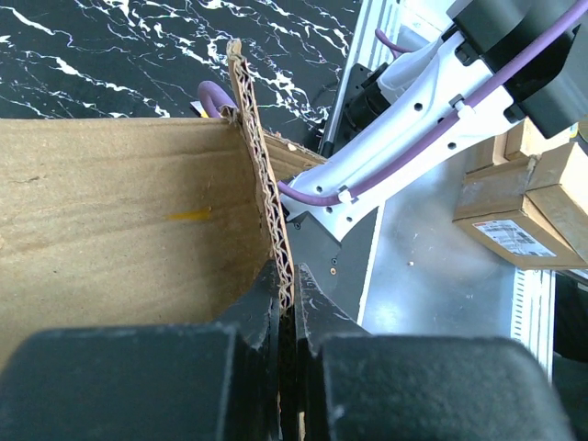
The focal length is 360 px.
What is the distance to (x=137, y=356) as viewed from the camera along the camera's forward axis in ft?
0.122

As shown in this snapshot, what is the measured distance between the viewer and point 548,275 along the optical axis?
0.748 metres

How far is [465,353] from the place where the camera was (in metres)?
0.036

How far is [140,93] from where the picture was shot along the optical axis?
0.482 meters

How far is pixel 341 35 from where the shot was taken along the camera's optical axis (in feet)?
2.115

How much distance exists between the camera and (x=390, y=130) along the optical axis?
0.240 m

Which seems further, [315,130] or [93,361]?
[315,130]

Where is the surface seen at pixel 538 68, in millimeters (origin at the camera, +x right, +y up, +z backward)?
(149, 95, -217)

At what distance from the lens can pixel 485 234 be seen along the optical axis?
653 millimetres

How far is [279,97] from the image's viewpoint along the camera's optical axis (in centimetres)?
56.9

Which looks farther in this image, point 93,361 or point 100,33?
point 100,33

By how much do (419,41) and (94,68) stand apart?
23.80 inches

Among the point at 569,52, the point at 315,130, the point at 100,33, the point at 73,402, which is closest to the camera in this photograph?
the point at 73,402

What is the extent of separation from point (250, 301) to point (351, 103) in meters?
0.554

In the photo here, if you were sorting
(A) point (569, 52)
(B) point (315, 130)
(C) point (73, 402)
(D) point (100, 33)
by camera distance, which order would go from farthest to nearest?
1. (B) point (315, 130)
2. (D) point (100, 33)
3. (A) point (569, 52)
4. (C) point (73, 402)

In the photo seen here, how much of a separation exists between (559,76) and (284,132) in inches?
15.90

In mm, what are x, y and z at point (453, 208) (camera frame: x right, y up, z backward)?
(299, 30, -674)

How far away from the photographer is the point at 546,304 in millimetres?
731

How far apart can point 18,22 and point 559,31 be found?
0.563 m

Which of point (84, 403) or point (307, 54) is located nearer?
point (84, 403)

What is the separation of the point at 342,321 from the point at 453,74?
0.187 metres

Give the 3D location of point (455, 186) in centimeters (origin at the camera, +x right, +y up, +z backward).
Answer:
(30.8, 7.1, -68.7)

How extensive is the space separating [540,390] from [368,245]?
555 mm
